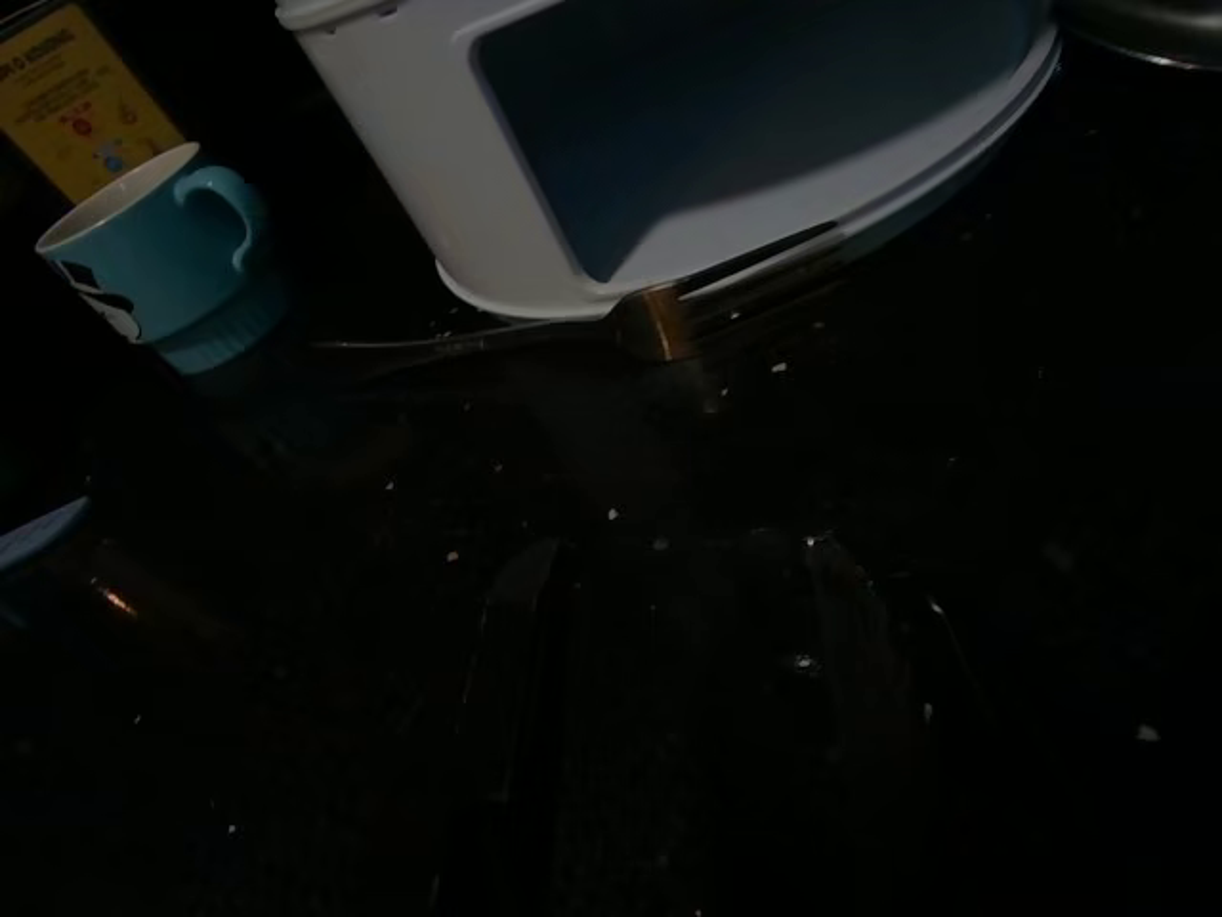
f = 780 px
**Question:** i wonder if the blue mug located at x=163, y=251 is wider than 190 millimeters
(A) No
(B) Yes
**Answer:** A

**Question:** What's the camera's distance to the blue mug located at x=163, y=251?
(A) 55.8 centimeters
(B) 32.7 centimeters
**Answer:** B

